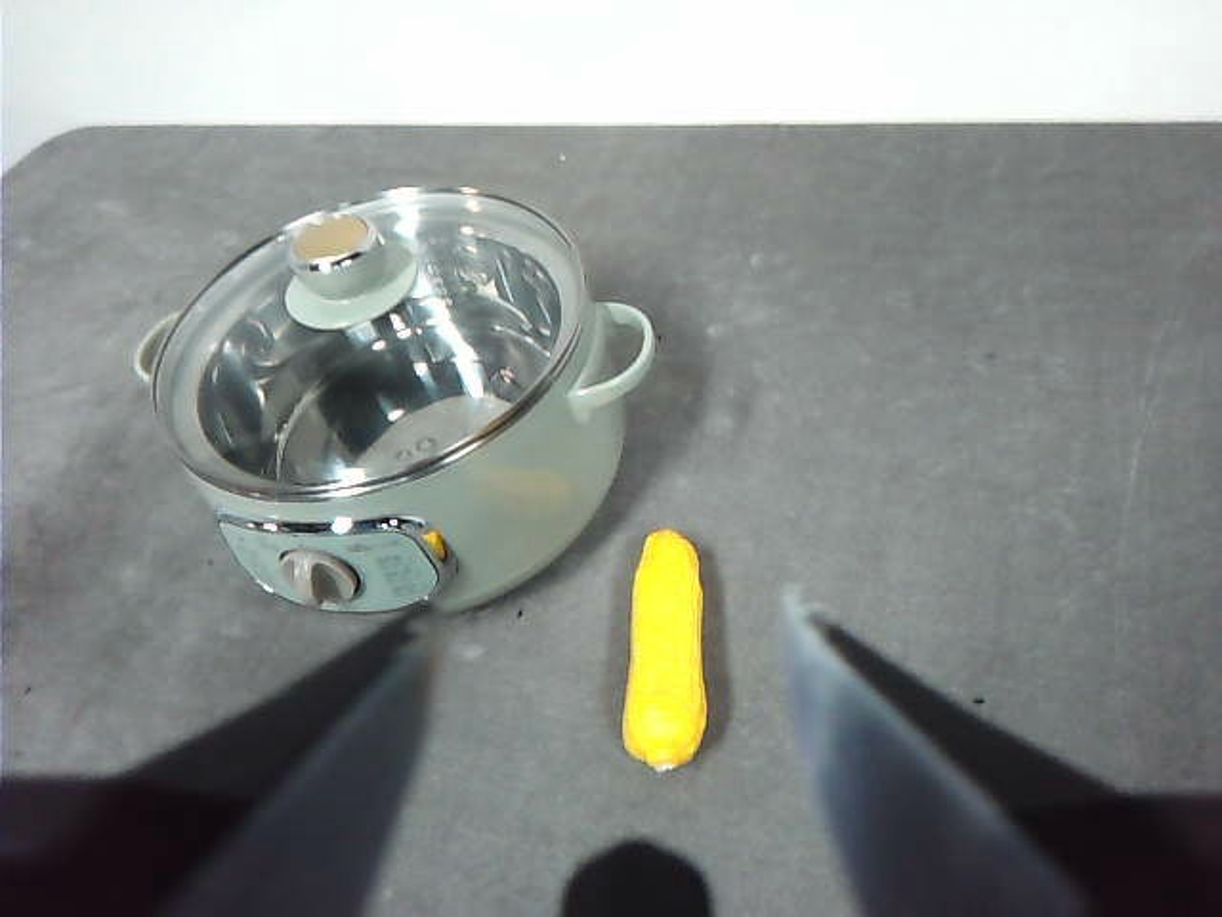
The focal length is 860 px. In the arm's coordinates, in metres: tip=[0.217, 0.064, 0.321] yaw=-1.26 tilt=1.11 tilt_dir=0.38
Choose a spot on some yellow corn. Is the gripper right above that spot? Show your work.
Yellow corn: pixel (663, 702)
Going straight down, the gripper lands: below the image
Error right in the image ≈ -0.016 m
Error up in the image ≈ 0.118 m
Image right, in the arm's axes = (cos(yaw), sin(yaw)) = (cos(-1.26), sin(-1.26)) = (0.306, -0.952)
Image up, in the arm's axes = (-sin(yaw), cos(yaw)) = (0.952, 0.306)
Move = error right * image right + error up * image up = -0.016 * (0.306, -0.952) + 0.118 * (0.952, 0.306) = (0.107, 0.051) m
Target = tip + move = (0.217, 0.064) + (0.107, 0.051) = (0.324, 0.115) m
Distance to move = sqrt(0.107^2 + 0.051^2) = 0.119 m
Lined up (within 0.02 m)? 0.119 >= 0.02, so no
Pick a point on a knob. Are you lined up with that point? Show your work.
Knob: pixel (319, 577)
Going straight down, the gripper lands: below the image
Error right in the image ≈ -0.181 m
Error up in the image ≈ 0.170 m
Image right, in the arm's axes = (cos(yaw), sin(yaw)) = (cos(-1.26), sin(-1.26)) = (0.306, -0.952)
Image up, in the arm's axes = (-sin(yaw), cos(yaw)) = (0.952, 0.306)
Move = error right * image right + error up * image up = -0.181 * (0.306, -0.952) + 0.170 * (0.952, 0.306) = (0.106, 0.224) m
Target = tip + move = (0.217, 0.064) + (0.106, 0.224) = (0.323, 0.288) m
Distance to move = sqrt(0.106^2 + 0.224^2) = 0.248 m
Lined up (within 0.02 m)? 0.248 >= 0.02, so no
